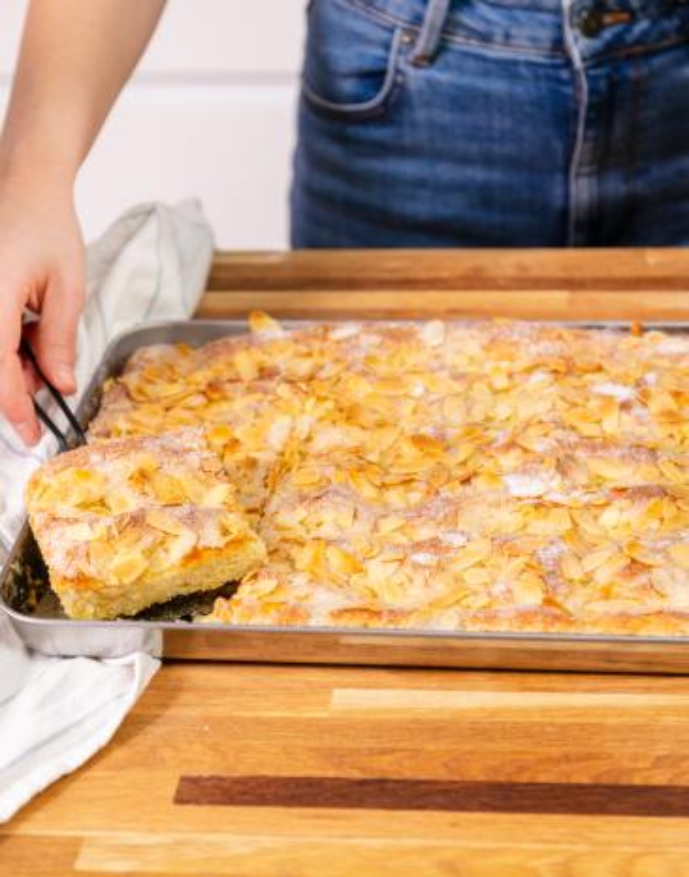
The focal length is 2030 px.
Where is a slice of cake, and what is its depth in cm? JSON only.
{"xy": [138, 524], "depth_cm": 85.6}
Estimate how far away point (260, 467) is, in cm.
94.3
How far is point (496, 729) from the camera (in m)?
0.81
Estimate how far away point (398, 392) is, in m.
0.99
